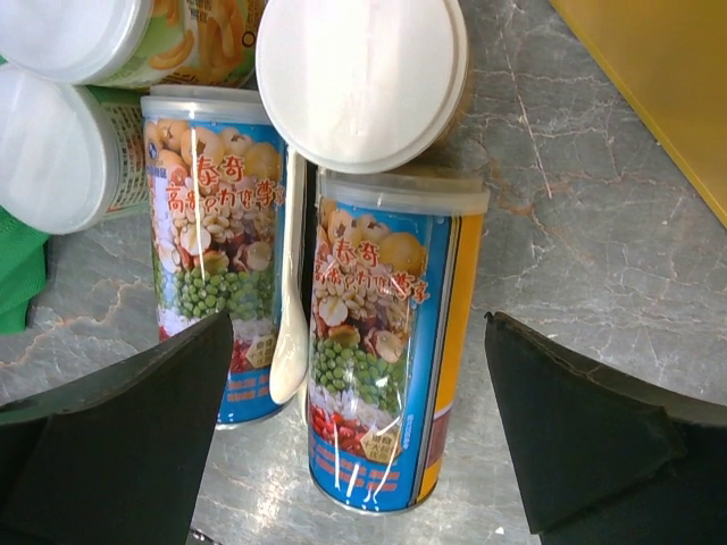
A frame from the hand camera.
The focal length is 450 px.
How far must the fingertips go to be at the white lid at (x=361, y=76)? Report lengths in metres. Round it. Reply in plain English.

0.08m away.

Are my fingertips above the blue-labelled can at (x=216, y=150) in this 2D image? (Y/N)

N.

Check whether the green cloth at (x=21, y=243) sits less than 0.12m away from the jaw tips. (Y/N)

N

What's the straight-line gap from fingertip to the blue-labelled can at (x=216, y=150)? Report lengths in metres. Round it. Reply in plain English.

0.08m, roughly.

